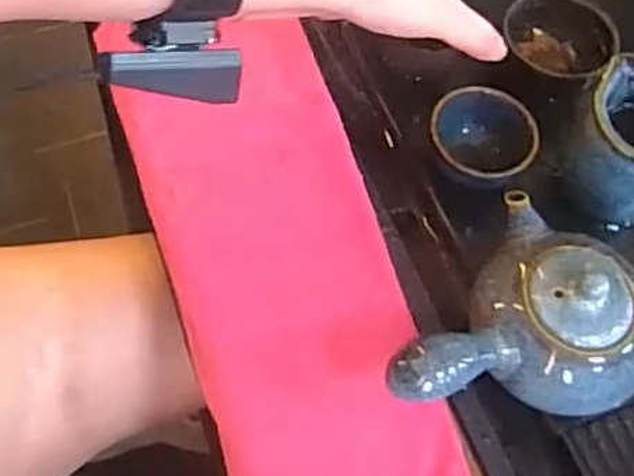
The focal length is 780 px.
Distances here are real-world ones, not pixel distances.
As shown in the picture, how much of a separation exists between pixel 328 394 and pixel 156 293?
16.1cm

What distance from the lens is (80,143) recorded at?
3.494 ft

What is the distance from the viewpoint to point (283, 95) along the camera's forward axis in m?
0.488

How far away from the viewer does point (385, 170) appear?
51.2 cm

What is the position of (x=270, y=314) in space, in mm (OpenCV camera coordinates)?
(-26, 40, 427)

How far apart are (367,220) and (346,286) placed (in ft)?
0.145

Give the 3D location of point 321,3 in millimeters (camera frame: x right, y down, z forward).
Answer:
(2, -123, 401)

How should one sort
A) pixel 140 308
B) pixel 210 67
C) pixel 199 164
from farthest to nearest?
pixel 140 308
pixel 199 164
pixel 210 67

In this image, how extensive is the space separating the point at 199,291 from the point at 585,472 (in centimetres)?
22.3

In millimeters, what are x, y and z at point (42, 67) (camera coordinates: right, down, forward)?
(-390, -241, 1071)

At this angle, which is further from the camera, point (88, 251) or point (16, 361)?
point (88, 251)

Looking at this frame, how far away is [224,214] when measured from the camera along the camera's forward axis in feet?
1.476

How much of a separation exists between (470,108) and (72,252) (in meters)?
0.281

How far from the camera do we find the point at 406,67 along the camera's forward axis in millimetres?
522

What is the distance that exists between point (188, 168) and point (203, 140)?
21 mm

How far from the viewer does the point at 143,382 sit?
0.513m

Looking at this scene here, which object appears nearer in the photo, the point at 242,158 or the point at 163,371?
the point at 242,158

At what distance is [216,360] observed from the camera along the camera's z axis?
421 mm

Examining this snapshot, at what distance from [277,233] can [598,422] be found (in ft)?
0.651

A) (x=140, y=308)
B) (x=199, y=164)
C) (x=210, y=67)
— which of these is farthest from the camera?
(x=140, y=308)

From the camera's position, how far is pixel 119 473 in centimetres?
88.4

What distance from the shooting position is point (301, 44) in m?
0.508

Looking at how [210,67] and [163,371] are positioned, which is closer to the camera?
[210,67]
